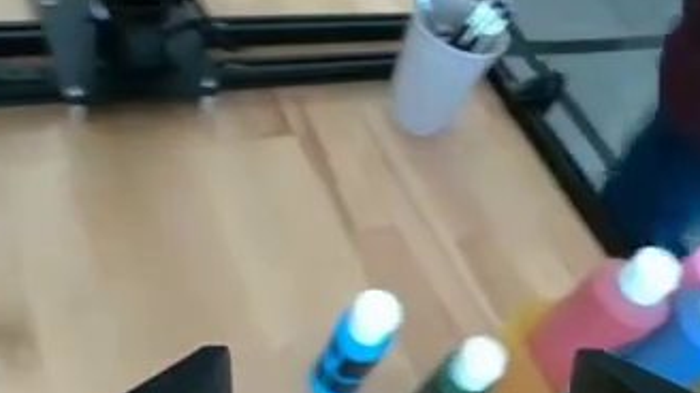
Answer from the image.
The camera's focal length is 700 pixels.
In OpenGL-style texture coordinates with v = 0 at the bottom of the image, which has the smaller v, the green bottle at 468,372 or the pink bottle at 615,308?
the green bottle
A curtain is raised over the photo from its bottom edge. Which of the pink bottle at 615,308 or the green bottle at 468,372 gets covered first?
the green bottle
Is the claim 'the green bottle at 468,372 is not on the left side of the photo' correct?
yes
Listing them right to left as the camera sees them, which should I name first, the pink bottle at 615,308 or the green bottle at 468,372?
the pink bottle
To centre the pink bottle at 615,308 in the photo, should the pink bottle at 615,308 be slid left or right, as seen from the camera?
left
